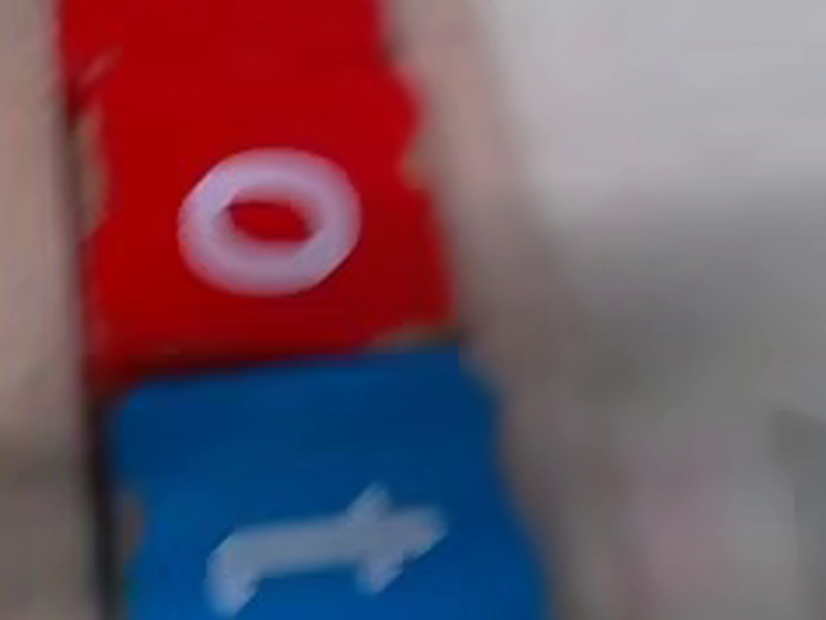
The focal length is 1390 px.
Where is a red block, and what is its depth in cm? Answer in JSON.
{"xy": [260, 215], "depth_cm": 11.2}
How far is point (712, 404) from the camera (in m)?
0.12
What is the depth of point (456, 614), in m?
0.10
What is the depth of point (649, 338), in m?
0.12
